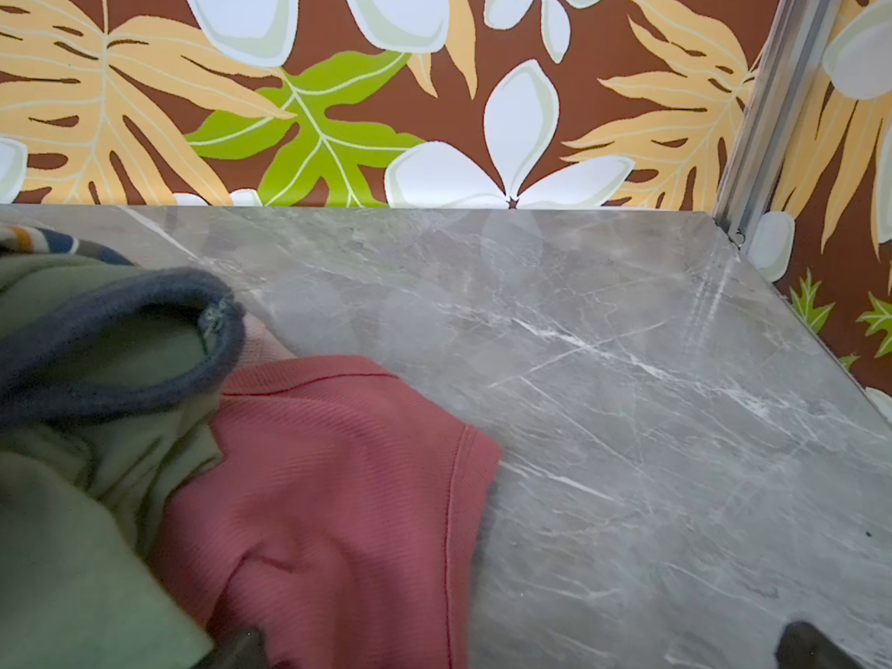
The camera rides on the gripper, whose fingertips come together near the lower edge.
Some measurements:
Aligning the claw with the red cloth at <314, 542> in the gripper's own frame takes 58 millimetres to the left and 23 millimetres down.
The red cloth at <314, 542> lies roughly 79 millimetres from the fingertips.
